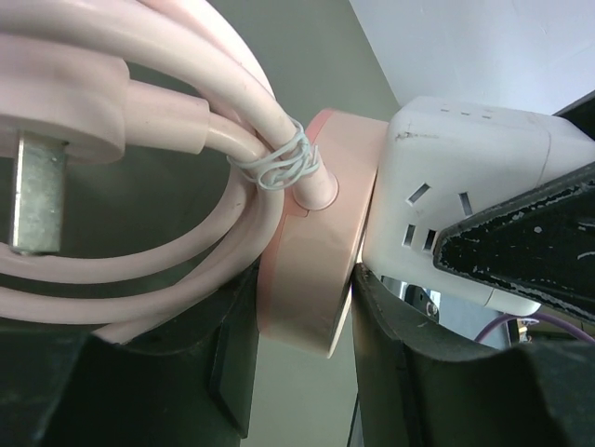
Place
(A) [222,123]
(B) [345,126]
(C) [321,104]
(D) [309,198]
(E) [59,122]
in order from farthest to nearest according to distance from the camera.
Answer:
(C) [321,104]
(B) [345,126]
(D) [309,198]
(A) [222,123]
(E) [59,122]

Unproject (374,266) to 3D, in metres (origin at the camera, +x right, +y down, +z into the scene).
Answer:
(0.024, 0.014, 0.123)

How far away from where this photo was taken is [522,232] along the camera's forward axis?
9.3 cm

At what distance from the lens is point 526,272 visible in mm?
96

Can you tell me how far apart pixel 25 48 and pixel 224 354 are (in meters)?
0.065

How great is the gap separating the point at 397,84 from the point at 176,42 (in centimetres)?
39.9

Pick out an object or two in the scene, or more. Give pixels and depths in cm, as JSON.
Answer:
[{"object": "pink socket", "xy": [307, 270], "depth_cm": 11.5}, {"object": "white cube", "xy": [465, 178], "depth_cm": 10.3}]

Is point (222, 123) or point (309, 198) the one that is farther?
point (309, 198)

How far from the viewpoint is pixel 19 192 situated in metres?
0.066

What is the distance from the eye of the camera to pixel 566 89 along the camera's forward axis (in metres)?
0.371

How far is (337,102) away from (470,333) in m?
0.405

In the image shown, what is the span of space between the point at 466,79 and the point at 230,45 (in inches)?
15.24

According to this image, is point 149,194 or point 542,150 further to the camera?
point 149,194

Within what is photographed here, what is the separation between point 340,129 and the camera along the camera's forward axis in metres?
0.128

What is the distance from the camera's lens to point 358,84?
0.288m

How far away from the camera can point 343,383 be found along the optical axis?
9.45 inches

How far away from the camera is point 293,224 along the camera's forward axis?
11.4 centimetres

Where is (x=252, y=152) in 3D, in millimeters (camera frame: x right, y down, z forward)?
(-12, -17, 87)
